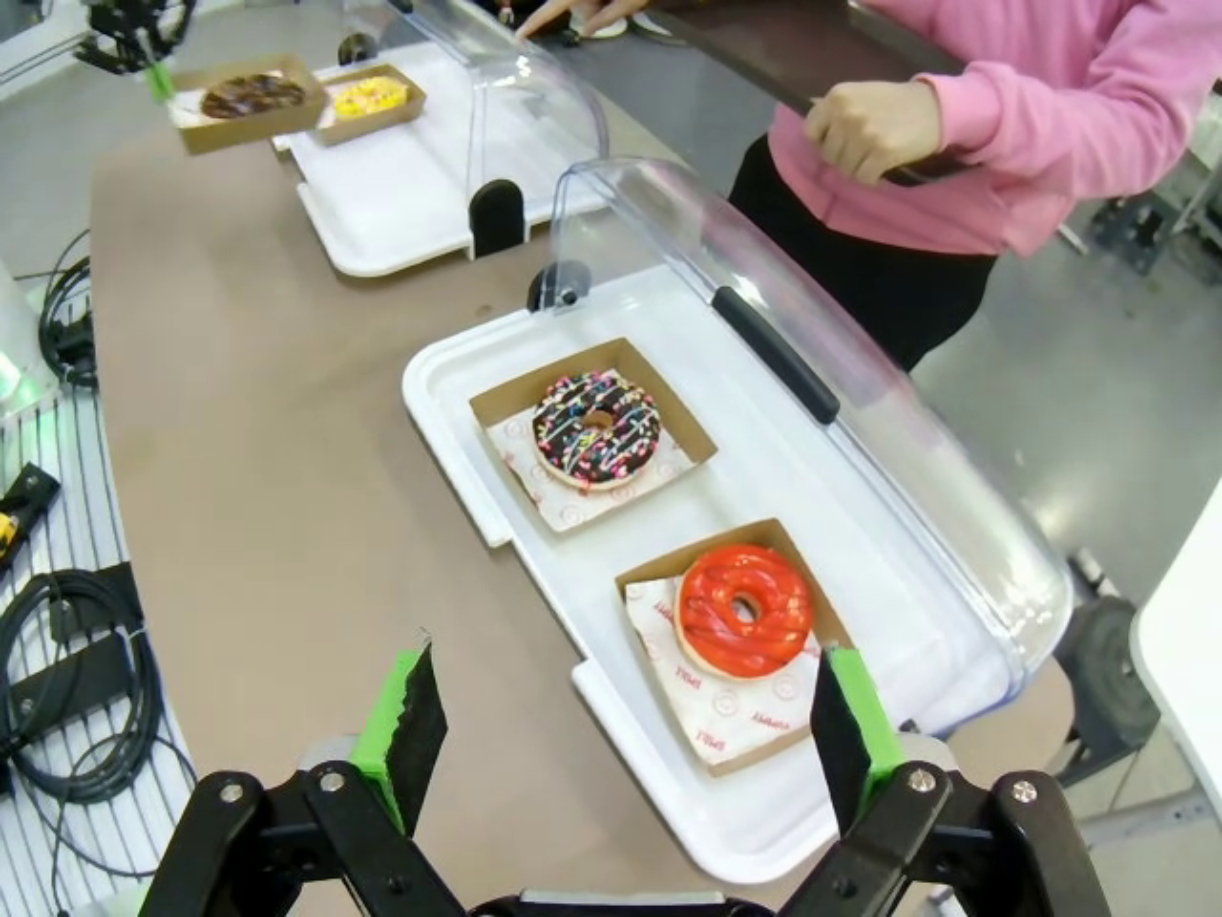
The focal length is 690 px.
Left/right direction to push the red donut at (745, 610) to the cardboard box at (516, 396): left.
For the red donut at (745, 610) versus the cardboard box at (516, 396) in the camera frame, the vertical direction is down.
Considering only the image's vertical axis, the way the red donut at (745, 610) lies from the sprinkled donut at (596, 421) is down.
